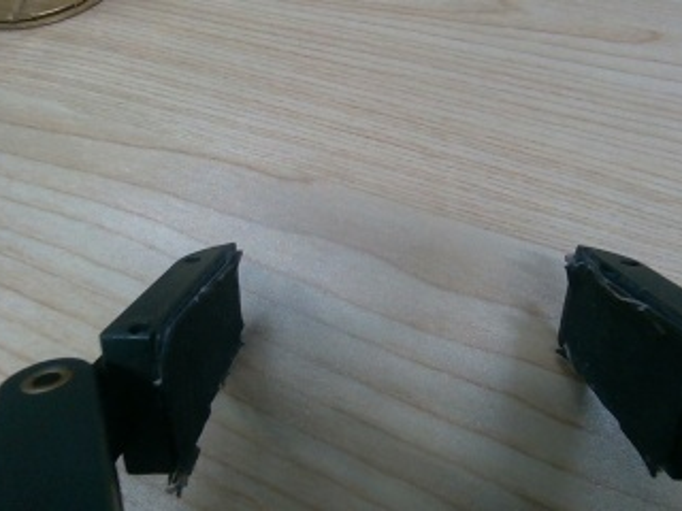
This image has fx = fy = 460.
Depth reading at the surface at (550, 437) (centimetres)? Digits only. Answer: 9.4
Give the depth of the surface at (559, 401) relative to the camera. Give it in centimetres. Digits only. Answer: 9.8
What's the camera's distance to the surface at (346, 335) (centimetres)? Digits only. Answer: 10.6
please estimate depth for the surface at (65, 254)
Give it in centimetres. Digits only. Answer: 11.8
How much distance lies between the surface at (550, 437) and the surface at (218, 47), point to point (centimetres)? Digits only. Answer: 14.8
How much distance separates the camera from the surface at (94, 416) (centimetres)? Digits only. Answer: 5.3
